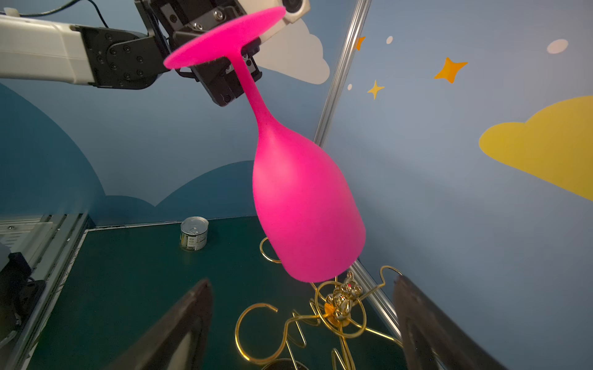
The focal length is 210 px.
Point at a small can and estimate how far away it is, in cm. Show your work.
Pixel: (194, 226)
Edges: (181, 233), (206, 234)
Apparent size = √((206 − 181)² + (234 − 233)²) = 25 px
True size ≈ 6.8 cm
Distance = focal length × true size / apparent size = 210 × 6.8 / 25 = 57.1 cm
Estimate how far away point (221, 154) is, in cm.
72.4
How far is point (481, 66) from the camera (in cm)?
42.2
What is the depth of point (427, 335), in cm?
7.2
